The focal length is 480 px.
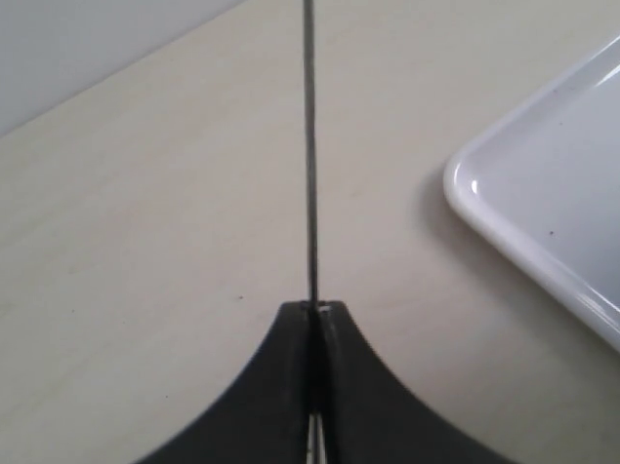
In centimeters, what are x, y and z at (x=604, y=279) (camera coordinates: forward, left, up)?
(21.8, -13.1, -2.1)

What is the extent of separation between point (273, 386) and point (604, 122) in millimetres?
255

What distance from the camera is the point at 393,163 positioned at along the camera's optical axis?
27.1 cm

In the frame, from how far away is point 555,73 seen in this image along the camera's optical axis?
282mm

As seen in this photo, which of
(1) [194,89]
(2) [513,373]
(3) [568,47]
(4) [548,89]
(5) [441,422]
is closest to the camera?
(5) [441,422]

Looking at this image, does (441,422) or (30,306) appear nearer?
(441,422)

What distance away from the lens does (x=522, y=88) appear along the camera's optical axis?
0.281 m

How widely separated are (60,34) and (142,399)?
25.0cm

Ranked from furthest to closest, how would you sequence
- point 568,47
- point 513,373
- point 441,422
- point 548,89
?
point 568,47, point 548,89, point 513,373, point 441,422

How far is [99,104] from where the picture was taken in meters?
0.345

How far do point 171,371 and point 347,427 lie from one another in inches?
7.35

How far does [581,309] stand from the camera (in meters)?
0.208

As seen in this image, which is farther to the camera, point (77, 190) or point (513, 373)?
point (77, 190)

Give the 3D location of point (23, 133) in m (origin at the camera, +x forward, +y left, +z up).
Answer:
(0.346, 0.206, 0.072)

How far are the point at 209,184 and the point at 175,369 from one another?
0.109 meters

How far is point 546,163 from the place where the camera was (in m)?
0.251

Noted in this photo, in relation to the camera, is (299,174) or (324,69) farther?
(324,69)

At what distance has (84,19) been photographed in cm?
32.6

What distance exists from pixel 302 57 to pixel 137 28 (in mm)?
127

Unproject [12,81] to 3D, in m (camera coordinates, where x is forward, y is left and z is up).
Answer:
(0.329, 0.205, 0.104)

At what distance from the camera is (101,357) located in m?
0.246

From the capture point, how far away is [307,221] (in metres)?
0.261

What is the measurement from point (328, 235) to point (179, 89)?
0.167 metres
